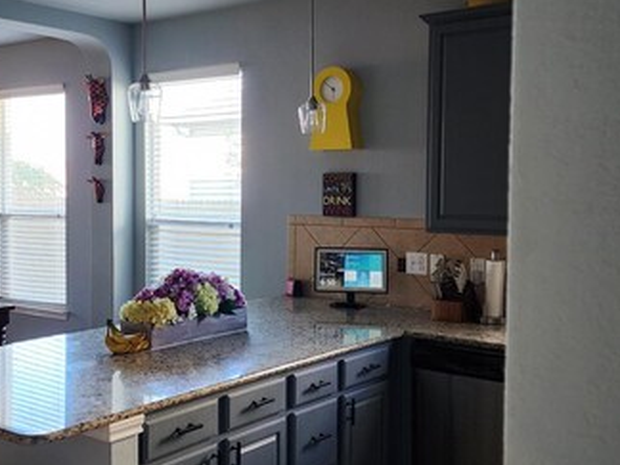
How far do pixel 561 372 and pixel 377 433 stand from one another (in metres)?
2.97

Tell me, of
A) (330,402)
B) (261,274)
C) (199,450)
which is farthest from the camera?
(261,274)

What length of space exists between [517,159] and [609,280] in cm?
13

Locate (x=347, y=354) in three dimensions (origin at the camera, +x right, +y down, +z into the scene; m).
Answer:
(0.15, 0.49, 3.35)

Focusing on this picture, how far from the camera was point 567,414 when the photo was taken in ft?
2.44

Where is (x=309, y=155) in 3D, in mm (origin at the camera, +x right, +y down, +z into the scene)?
(-10, -428, 4650)

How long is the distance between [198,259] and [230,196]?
48cm

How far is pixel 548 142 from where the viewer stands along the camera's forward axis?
75 cm

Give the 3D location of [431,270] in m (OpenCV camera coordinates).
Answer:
(0.60, 0.19, 4.20)

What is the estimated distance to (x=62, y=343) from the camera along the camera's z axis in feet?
10.8

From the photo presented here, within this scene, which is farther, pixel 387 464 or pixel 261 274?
pixel 261 274

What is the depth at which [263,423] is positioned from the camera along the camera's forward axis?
289 cm

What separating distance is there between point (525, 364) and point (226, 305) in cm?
279

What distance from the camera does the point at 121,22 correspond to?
523cm

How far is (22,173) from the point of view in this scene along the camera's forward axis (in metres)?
6.09

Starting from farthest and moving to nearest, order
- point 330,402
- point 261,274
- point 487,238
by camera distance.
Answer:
point 261,274 > point 487,238 > point 330,402

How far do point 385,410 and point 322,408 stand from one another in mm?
545

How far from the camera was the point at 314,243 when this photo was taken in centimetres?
464

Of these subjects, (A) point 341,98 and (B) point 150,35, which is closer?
(A) point 341,98

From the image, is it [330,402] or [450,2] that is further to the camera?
[450,2]

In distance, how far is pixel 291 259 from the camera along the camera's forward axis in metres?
4.72

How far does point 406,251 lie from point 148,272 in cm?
191

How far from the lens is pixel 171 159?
527 centimetres
